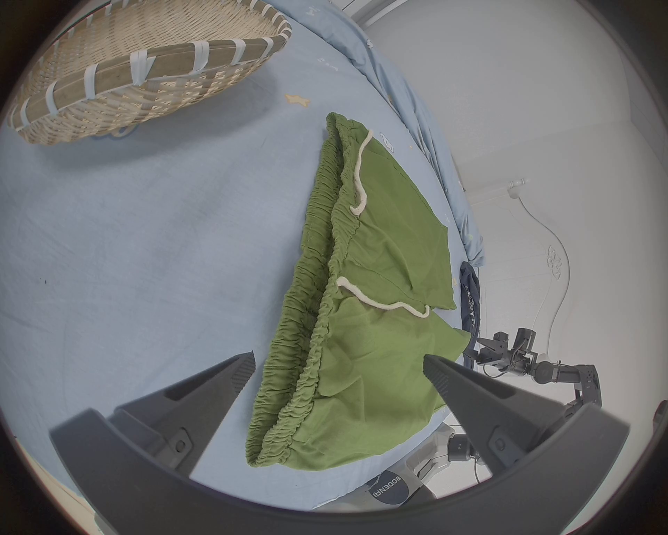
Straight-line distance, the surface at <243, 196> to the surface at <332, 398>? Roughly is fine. 18 cm.
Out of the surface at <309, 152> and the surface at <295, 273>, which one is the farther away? The surface at <309, 152>.
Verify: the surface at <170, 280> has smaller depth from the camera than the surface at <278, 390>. Yes.
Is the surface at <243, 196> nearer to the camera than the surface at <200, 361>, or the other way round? The surface at <200, 361>.
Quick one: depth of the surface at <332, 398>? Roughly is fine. 13 cm.
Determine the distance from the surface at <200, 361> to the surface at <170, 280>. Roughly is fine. 6 cm.
